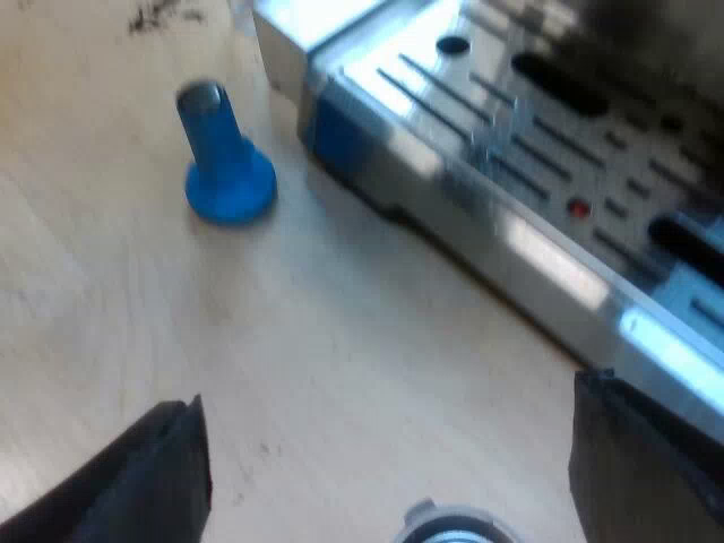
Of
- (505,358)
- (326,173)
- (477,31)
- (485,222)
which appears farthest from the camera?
(326,173)

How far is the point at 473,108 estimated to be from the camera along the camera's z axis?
0.343 metres

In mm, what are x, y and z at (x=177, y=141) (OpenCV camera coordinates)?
(-118, -86, 419)

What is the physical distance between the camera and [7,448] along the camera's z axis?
325mm

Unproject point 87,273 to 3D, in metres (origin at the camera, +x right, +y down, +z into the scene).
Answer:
(-0.153, -0.006, 0.373)

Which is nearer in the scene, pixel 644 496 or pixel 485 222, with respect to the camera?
pixel 644 496

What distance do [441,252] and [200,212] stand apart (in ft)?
0.433

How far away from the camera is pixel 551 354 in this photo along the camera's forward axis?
33.8 centimetres

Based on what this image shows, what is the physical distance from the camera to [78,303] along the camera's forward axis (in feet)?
1.194

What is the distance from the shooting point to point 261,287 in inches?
14.36

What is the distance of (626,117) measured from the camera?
1.105ft

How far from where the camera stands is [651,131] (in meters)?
0.331

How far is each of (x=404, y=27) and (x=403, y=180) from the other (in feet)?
0.309

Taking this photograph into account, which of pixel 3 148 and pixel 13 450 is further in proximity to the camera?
pixel 3 148

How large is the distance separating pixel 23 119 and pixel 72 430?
0.215 m

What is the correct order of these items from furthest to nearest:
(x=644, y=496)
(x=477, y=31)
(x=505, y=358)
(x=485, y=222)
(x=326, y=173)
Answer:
(x=326, y=173) > (x=477, y=31) > (x=505, y=358) > (x=485, y=222) > (x=644, y=496)

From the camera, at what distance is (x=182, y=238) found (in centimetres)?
38.3

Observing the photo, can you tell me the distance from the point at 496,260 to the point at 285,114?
0.584 ft

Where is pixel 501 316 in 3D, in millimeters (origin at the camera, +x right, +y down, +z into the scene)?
(66, 16, 350)

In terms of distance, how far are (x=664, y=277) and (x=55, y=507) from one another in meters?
0.268

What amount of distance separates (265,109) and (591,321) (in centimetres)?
24.2

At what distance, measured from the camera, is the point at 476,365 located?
337mm
